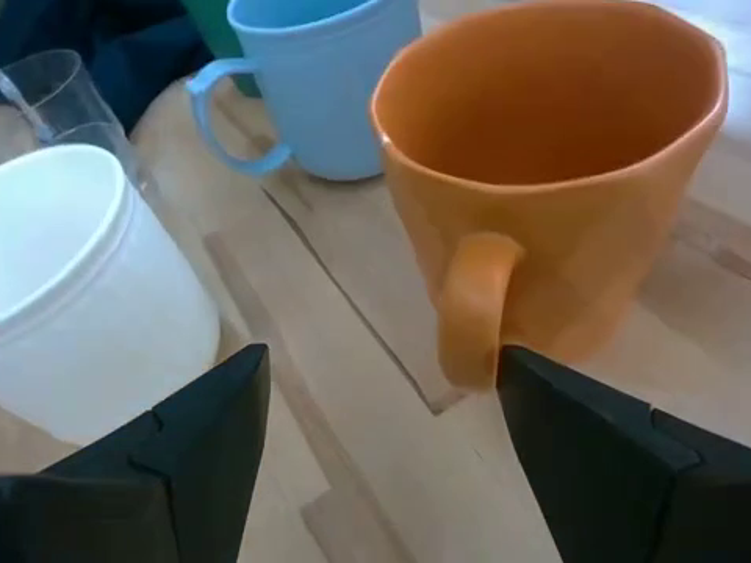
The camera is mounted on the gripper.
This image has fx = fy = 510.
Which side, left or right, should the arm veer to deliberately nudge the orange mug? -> right
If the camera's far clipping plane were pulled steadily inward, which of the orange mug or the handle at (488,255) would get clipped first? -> the orange mug
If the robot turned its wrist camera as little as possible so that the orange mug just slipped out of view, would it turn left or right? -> left
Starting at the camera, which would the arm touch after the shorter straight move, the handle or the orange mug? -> the handle
